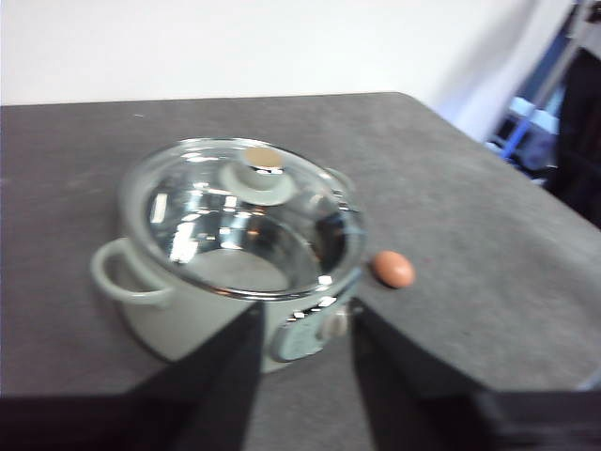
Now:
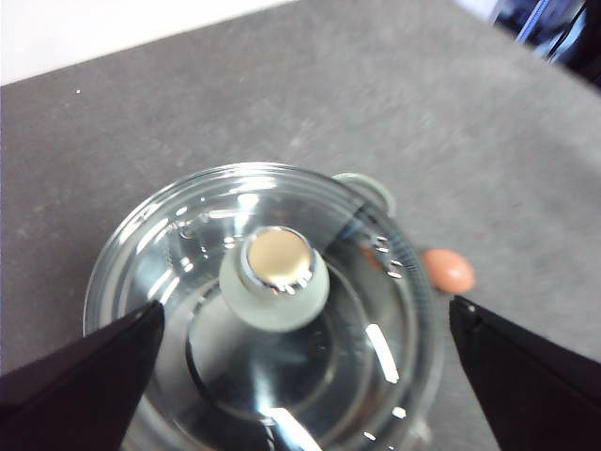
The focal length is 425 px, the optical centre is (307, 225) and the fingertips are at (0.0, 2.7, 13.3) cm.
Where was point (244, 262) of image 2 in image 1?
[240, 157]
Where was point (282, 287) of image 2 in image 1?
[261, 169]
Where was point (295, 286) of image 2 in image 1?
[269, 171]
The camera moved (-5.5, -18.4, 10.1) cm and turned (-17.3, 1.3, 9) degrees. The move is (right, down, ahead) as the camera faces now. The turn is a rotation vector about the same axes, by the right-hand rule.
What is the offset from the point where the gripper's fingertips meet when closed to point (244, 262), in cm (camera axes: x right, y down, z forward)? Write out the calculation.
In image 1: (240, 157)
Lens distortion: small
Without the rotation = (240, 157) rotated by (17.3, -1.3, -9) degrees = (201, 28)
Parallax in y = 28 - 262 = -234 px
Pixels from centre = 28 - 225 = -197 px
Depth = (focal length * move down - pixels from centre * move ahead) / parallax = (425 * (-18.4) - (-197) * 10.1) / (-234) = (-7820 - (-1989.7)) / (-234) = -5830.3 / (-234) = 24.9 cm
Right of the camera = (x - centre x) * depth / focal length = (244 - 307) * 24.9 / 425 = -3.7 cm
Down from the camera = (y - centre y) * depth / focal length = (262 - 225) * 24.9 / 425 = 2.2 cm
From the fingertips = (right, down, depth) - fingertips = (-3.7, 2.2, 24.9) - (0.0, 2.7, 13.3) = (-3.7, -0.5, 11.6) cm
Would closing now pinch that exact spot? no
